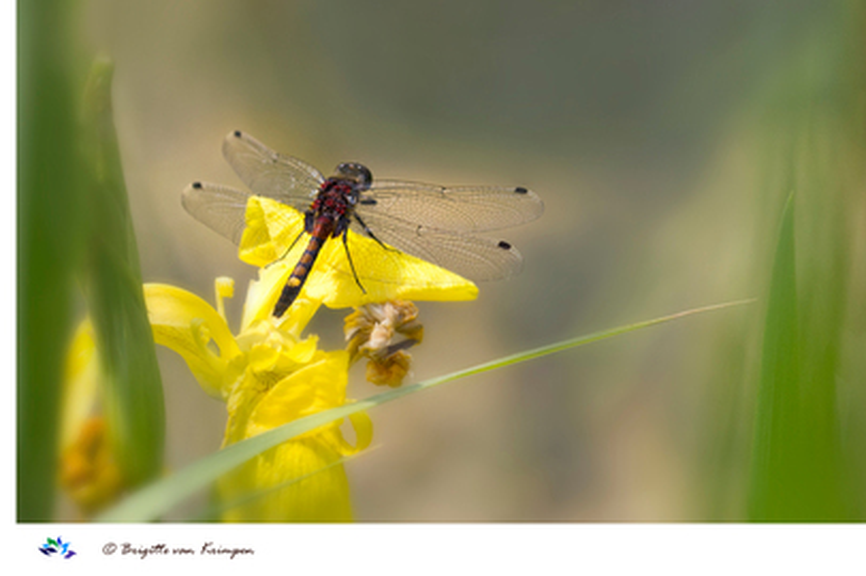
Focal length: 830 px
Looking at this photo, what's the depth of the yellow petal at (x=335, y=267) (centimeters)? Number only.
13.7
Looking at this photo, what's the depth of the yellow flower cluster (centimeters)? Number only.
12.5
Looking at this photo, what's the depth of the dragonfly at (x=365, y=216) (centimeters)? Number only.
15.3
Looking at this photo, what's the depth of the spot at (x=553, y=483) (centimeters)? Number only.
21.9
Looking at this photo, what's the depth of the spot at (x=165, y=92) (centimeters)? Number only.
19.7
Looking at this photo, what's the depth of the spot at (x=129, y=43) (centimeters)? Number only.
17.8
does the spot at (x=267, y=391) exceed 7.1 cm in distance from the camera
Yes.
